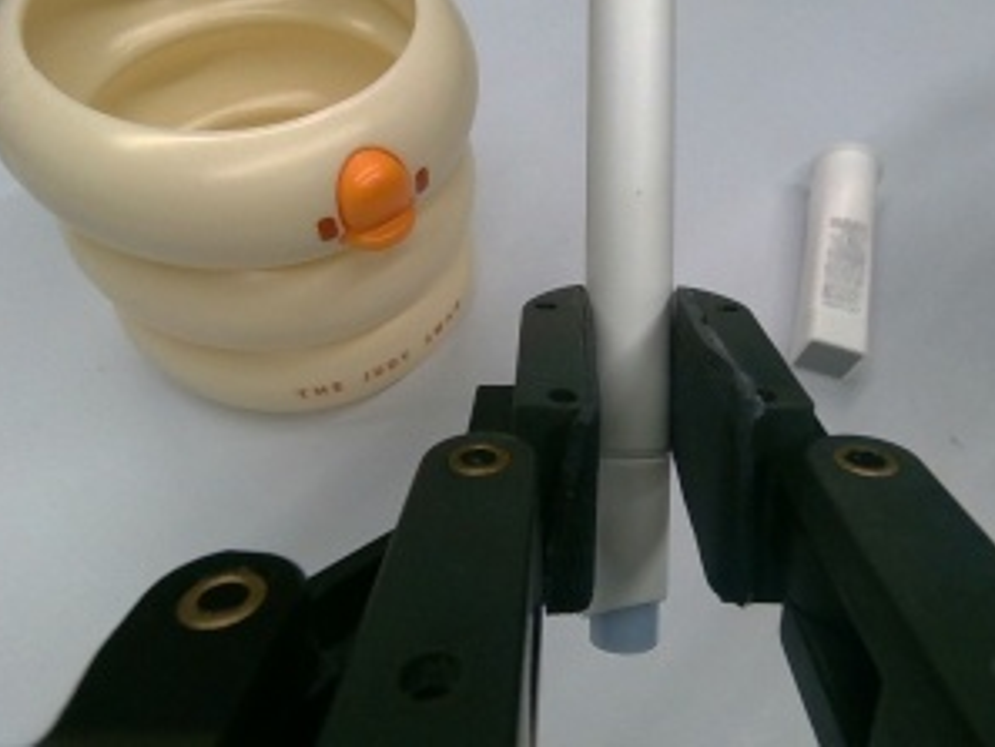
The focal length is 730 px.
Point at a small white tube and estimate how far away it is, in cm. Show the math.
Location: (839, 252)
Edges: (804, 255), (871, 263)
Size in pixels = √((871 - 804)² + (263 - 255)²) = 67 px
Physical size ≈ 2.2 cm
Depth = focal length × physical size / size in pixels = 730 × 2.2 / 67 = 24.0 cm
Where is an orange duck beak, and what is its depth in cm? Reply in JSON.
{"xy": [380, 199], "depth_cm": 14.3}
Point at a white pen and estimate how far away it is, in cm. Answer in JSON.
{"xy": [628, 195], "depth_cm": 9.0}
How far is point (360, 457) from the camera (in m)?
0.20
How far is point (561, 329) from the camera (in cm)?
8.9
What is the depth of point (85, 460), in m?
0.19
